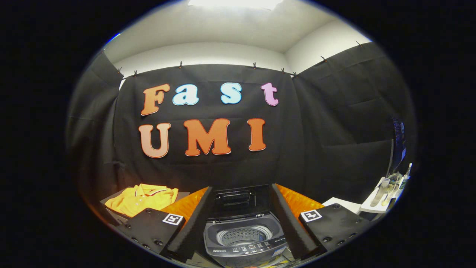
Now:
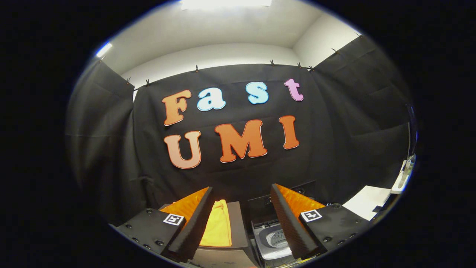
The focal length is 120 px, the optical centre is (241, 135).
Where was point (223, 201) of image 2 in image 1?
[175, 189]
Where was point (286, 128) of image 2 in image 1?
[254, 130]
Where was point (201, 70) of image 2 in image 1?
[184, 67]
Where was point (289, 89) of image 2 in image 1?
[265, 93]
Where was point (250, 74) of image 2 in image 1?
[228, 75]
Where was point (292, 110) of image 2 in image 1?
[263, 114]
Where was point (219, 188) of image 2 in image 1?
[183, 180]
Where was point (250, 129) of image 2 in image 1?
[217, 127]
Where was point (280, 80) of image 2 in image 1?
[257, 84]
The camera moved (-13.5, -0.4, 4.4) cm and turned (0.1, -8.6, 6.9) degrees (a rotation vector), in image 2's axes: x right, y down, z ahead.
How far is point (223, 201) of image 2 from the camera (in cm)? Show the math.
Same point in image 1: (175, 189)
Lens distortion: too large to triangulate
Depth ~ 52.9 cm
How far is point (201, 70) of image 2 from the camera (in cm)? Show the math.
Same point in image 1: (184, 67)
Lens distortion: too large to triangulate
Depth ~ 100.3 cm
